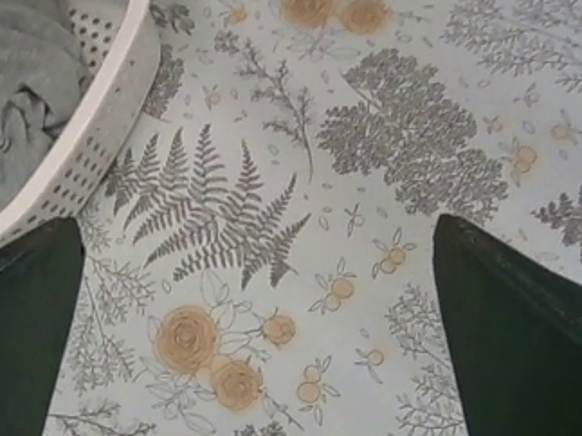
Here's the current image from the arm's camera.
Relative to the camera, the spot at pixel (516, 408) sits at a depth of 10.7 cm.
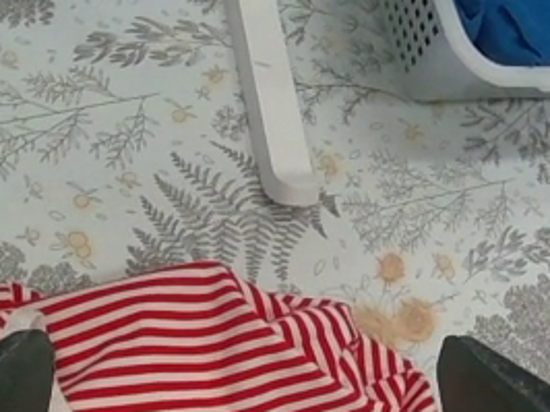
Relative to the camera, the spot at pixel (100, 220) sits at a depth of 47.1 cm.
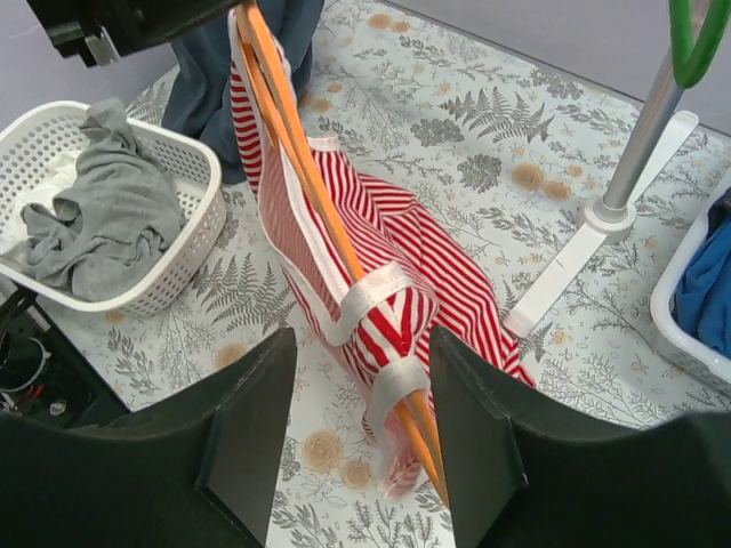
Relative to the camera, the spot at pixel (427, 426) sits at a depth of 17.6 cm.
